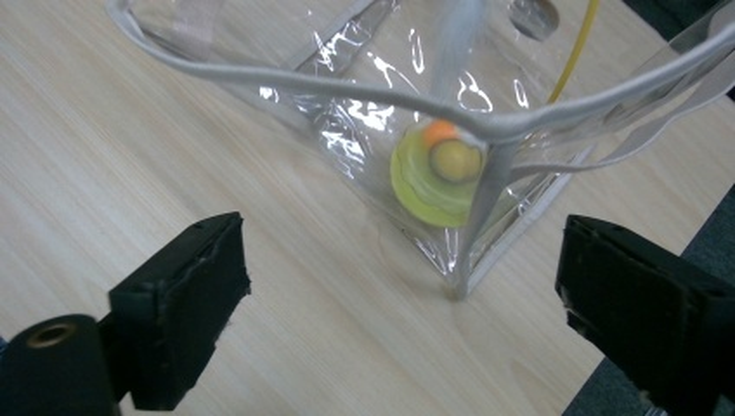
Compute the depth of the spot at (455, 160) in camera coordinates. Give it in metres. Tell me briefly.
Answer: Looks like 0.327 meters.
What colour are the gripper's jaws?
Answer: The gripper's jaws are black.
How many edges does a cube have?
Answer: A cube has 12 edges.
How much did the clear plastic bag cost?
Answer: Can't tell from the photo
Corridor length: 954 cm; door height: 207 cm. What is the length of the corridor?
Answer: 954 cm
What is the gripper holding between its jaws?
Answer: Nothing
